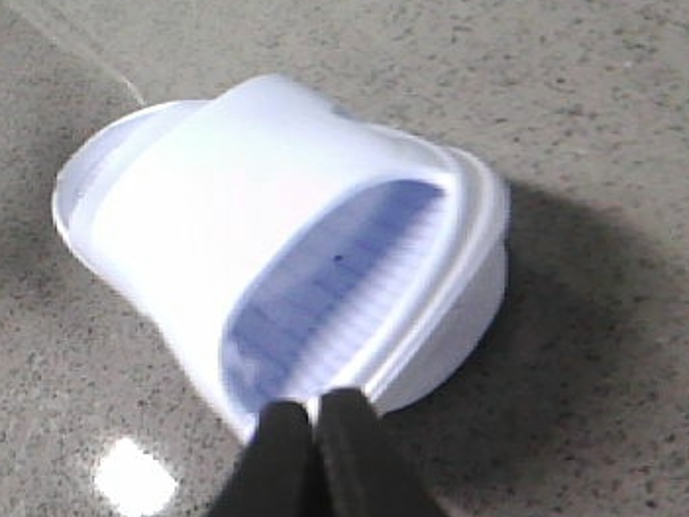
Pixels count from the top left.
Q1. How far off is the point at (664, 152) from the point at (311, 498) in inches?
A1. 9.3 in

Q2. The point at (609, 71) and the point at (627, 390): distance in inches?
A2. 4.7 in

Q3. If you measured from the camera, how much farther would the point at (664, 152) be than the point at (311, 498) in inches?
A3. 8.1 in

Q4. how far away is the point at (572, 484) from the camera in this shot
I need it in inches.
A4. 10.3 in

